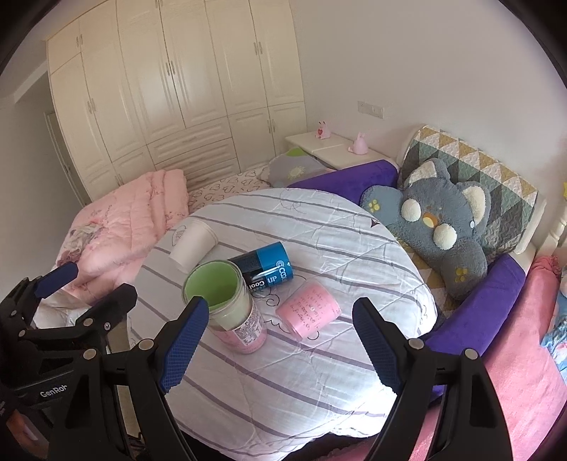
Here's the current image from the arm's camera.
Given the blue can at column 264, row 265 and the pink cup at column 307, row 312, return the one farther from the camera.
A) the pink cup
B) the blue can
B

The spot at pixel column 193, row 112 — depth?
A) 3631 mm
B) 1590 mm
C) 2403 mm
B

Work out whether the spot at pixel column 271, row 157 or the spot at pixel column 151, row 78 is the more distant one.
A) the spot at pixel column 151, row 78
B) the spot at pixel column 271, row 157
B

